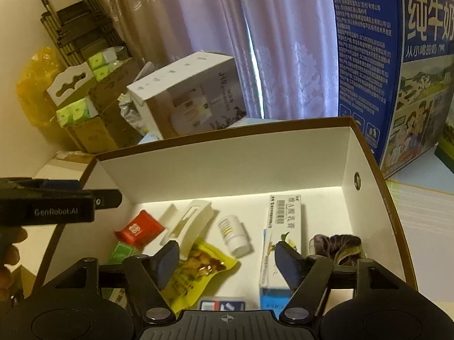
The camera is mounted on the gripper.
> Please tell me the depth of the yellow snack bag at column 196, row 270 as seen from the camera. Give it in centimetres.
26.3 cm
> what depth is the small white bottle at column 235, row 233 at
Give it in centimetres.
27.7 cm
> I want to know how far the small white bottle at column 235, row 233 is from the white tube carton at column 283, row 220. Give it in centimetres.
5.8 cm
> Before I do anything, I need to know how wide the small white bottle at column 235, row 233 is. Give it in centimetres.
3.0 cm
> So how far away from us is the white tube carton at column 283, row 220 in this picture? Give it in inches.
10.2 in
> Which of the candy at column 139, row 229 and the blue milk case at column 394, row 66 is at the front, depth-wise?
the blue milk case
